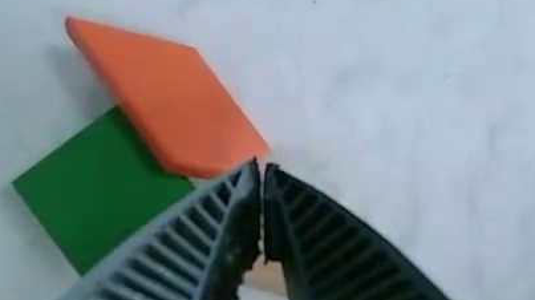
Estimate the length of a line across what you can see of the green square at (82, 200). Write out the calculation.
Real size: about 3.1 cm
Endpoints: (45, 229), (148, 150)
Size in the image = sqrt((148 - 45)^2 + (229 - 150)^2) = 130 px
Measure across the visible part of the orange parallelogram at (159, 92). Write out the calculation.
Real size: about 2.5 cm
Endpoints: (128, 116), (205, 59)
Size in the image = sqrt((205 - 128)^2 + (116 - 59)^2) = 96 px
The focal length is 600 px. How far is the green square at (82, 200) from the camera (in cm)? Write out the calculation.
Distance from the camera = focal length * real size / size in the image = 600 * 3.1 / 130 = 14.3 cm
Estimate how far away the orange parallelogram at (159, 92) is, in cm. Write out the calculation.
Distance from the camera = focal length * real size / size in the image = 600 * 2.5 / 96 = 15.6 cm
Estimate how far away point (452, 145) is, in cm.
17.1
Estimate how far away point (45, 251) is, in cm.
15.7
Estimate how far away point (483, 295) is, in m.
0.17
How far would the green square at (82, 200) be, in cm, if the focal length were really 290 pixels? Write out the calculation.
Distance from the camera = focal length * real size / size in the image = 290 * 3.1 / 130 = 6.9 cm
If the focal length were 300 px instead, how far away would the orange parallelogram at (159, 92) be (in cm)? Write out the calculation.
Distance from the camera = focal length * real size / size in the image = 300 * 2.5 / 96 = 7.8 cm
